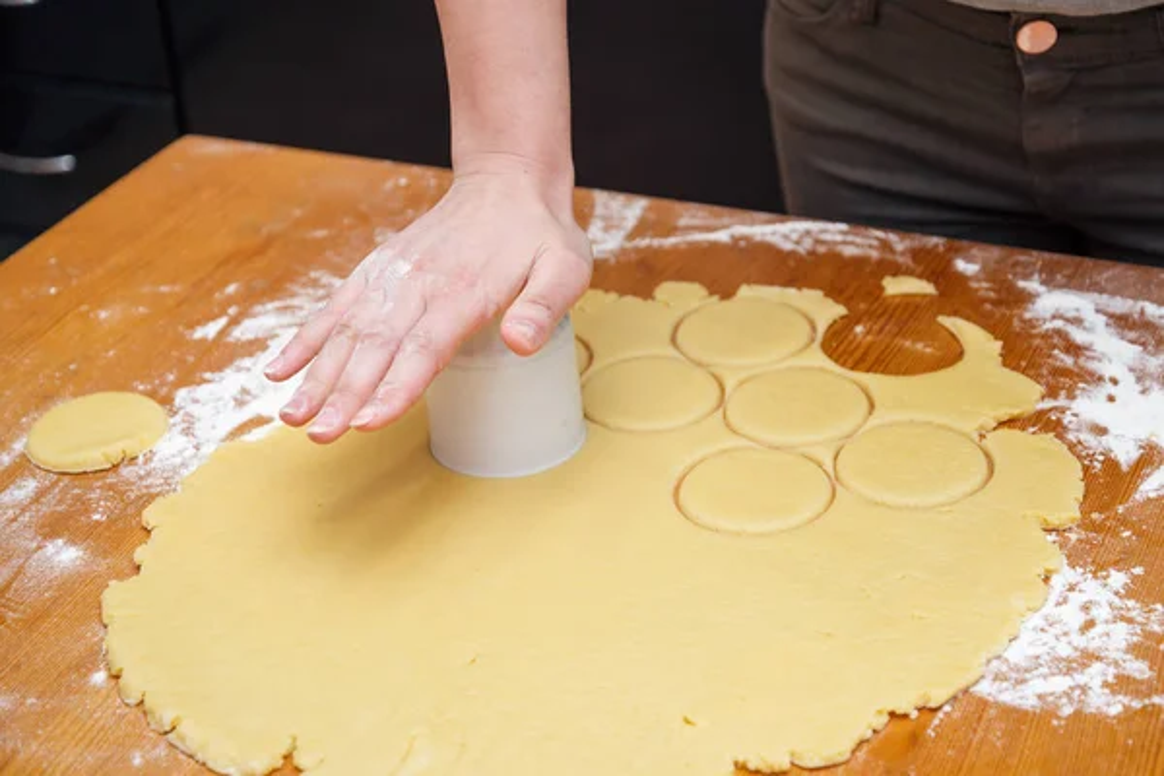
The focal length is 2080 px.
Query: From this vantage point, how far off is the round dough circle at (753, 491)?
Result: Roughly 39.2 inches.
Query: What distance separates the round cookie cutter at (507, 406) from the camera?
Result: Roughly 39.6 inches.
Query: What's the distance to the cut-out dough round at (912, 464) from the camera position?
Result: Roughly 39.7 inches.
Query: Please determine how far apart the round dough circle at (753, 491) and the round cookie cutter at (507, 406) are.
Result: Roughly 5.0 inches.
Query: What distance is the surface at (1112, 478) from the camera at?
Result: Roughly 39.0 inches.
Query: So how far away from us is the surface at (1077, 59) in this picture?
Result: Roughly 42.9 inches.
Query: Depth estimate for the surface at (992, 493), please.
Result: Roughly 38.9 inches.
